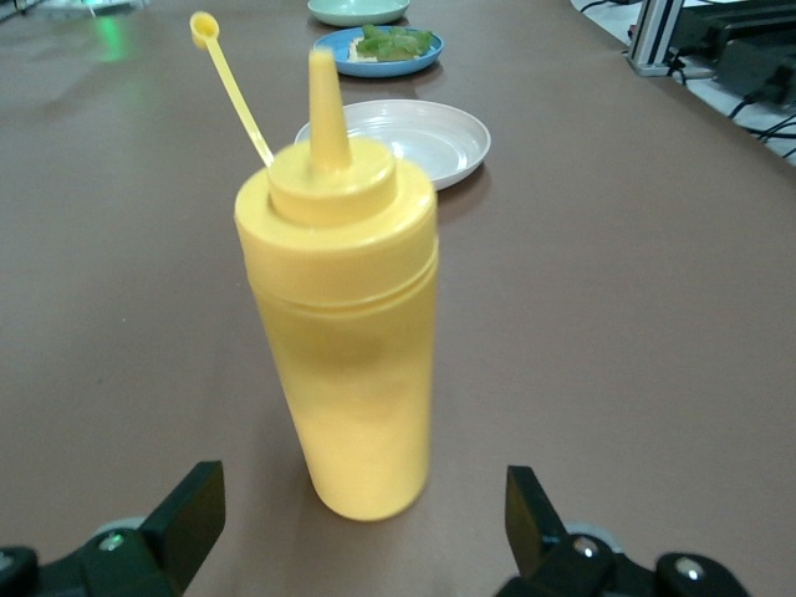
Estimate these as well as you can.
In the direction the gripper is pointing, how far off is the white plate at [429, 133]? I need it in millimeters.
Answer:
398 mm
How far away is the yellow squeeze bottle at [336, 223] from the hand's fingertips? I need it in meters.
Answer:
0.088 m
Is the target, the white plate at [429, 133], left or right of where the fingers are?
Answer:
right
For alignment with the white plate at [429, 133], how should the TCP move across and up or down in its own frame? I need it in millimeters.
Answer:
47 mm to the right, then 201 mm up
